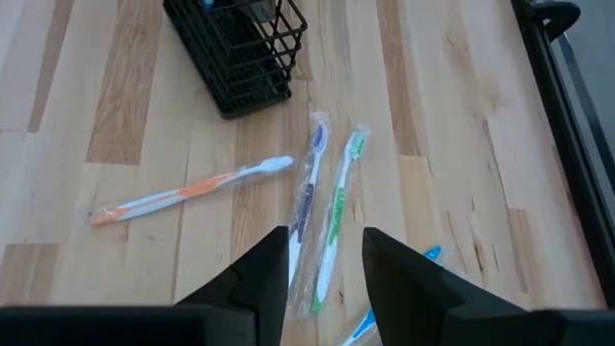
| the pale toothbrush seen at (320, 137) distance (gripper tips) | 10 inches |
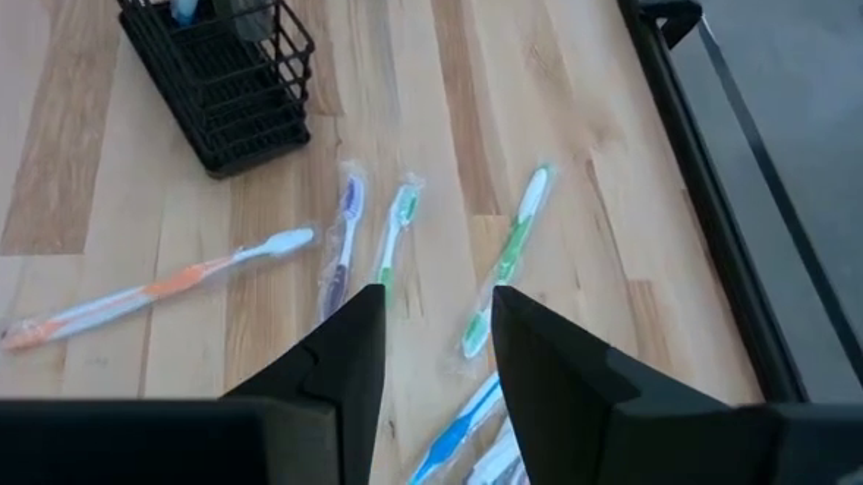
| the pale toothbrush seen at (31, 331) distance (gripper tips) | 11 inches |
